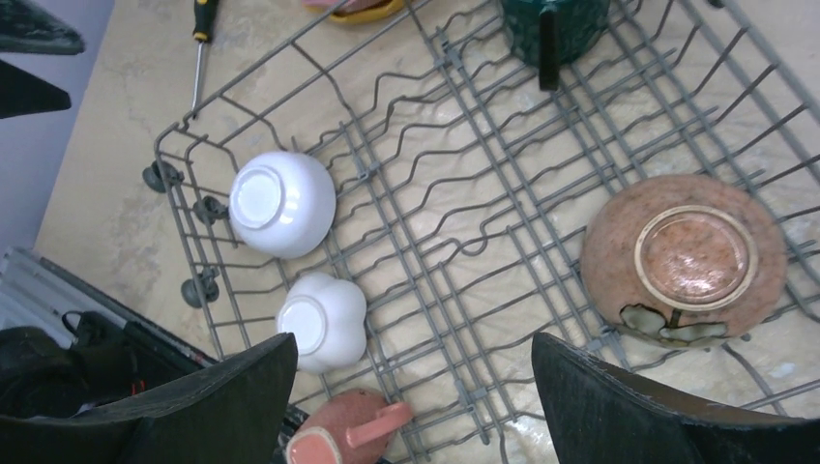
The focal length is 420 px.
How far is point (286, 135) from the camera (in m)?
0.467
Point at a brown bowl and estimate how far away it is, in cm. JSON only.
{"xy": [685, 250], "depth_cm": 26.0}
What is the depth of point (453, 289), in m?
0.379
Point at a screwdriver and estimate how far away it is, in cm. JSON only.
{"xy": [200, 31], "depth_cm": 50.8}
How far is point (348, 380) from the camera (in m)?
0.410
